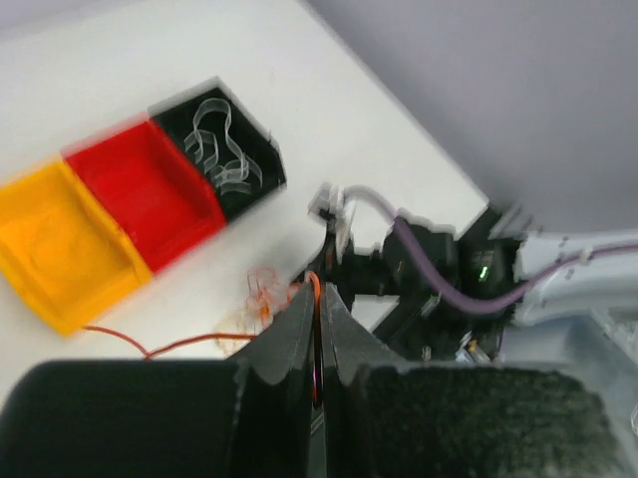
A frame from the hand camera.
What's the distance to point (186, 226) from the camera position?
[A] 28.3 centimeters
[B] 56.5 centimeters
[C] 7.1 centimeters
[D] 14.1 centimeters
B
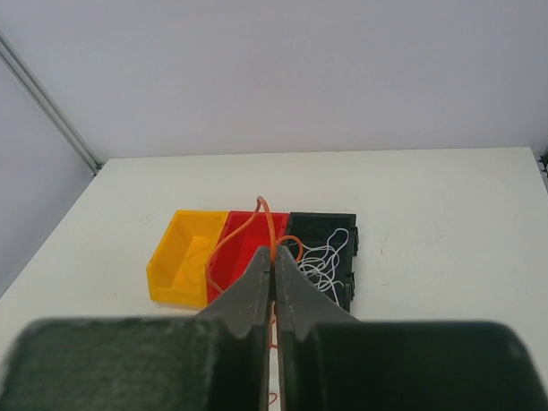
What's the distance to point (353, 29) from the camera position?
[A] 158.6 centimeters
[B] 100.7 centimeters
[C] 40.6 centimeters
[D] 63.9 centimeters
D
